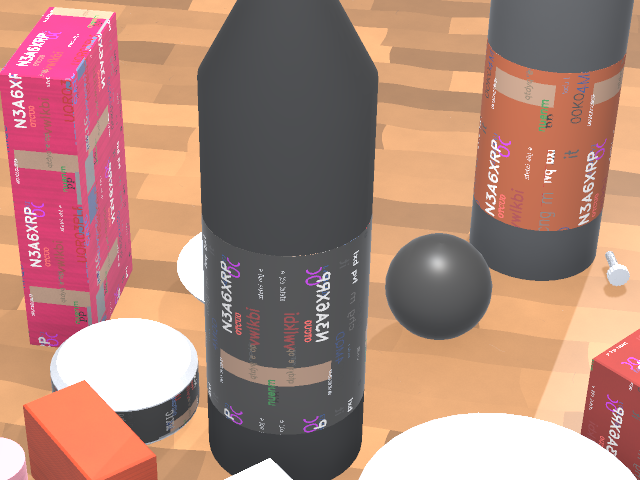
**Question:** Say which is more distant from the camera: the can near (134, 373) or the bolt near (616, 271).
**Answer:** bolt

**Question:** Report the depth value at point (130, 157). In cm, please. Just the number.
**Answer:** 108.3

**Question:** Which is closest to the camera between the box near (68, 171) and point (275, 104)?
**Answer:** point (275, 104)

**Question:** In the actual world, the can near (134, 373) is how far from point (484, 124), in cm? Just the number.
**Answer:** 28.6

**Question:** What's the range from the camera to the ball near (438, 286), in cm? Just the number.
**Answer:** 85.7

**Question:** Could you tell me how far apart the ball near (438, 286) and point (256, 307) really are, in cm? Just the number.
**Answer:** 17.3

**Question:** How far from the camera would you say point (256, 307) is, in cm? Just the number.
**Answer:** 71.8

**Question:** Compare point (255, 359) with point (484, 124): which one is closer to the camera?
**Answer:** point (255, 359)

